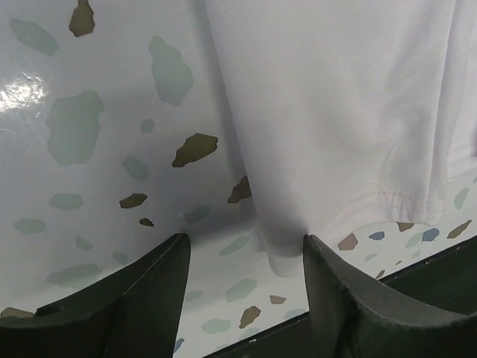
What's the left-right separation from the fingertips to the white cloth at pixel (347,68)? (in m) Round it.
0.04 meters to the right, roughly.

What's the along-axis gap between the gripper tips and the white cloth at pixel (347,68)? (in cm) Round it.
Roughly 4 centimeters ahead of the tips.

